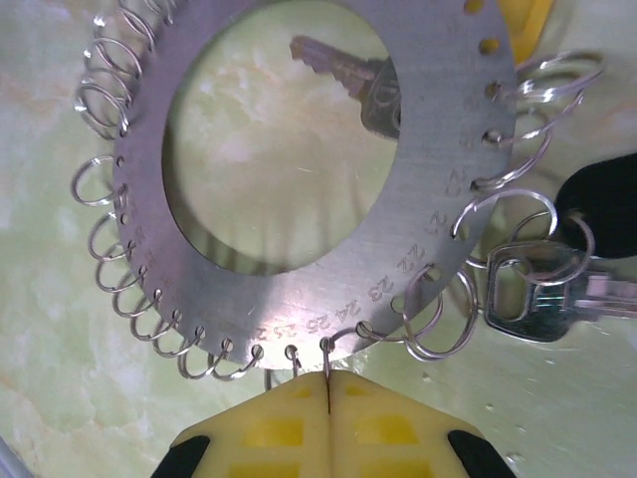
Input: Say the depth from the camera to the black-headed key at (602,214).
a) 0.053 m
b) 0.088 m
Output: b)
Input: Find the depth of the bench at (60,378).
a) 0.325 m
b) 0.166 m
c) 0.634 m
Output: b)
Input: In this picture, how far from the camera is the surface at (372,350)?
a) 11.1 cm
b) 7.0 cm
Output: a)
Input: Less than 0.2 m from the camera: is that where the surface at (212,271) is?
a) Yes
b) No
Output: a)
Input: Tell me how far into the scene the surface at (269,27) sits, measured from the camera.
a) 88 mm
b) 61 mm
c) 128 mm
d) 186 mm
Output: c)
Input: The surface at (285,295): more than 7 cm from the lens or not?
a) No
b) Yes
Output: b)
